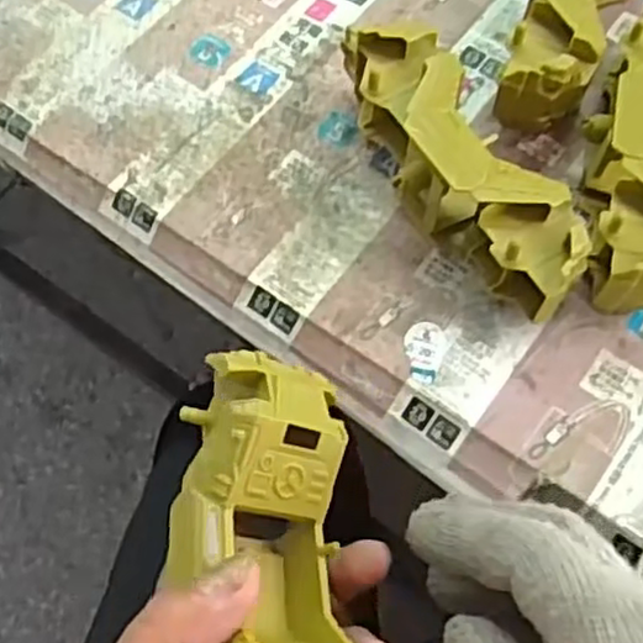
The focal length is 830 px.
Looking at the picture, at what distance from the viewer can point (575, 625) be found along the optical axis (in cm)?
26.8

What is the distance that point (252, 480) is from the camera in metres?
0.308

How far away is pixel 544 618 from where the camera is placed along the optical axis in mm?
276

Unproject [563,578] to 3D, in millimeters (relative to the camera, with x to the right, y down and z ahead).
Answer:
(79, 84, 276)

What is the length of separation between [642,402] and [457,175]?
13.7cm

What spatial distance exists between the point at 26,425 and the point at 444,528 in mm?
942

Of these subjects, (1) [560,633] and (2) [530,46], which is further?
(2) [530,46]

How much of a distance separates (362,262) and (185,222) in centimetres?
9.6

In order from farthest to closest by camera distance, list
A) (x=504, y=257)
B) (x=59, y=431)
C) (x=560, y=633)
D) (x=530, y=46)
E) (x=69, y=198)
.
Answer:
1. (x=59, y=431)
2. (x=69, y=198)
3. (x=530, y=46)
4. (x=504, y=257)
5. (x=560, y=633)

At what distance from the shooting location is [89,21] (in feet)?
1.623

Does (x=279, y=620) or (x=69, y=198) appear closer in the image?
(x=279, y=620)

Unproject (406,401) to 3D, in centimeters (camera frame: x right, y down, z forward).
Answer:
(4.1, 3.8, 39.9)

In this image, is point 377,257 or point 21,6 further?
point 21,6

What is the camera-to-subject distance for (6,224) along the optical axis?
125.5 centimetres

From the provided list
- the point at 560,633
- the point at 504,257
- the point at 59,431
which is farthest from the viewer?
the point at 59,431

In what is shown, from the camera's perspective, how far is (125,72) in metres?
0.477

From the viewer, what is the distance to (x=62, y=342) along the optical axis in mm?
1176

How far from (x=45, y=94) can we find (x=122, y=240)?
10.2 cm

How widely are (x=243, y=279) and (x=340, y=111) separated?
113 millimetres

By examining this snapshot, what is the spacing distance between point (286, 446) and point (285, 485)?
0.049 ft

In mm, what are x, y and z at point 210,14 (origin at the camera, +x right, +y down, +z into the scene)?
(-67, -185, 494)

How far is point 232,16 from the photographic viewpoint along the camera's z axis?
0.492m

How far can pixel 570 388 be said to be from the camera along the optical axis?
393 mm
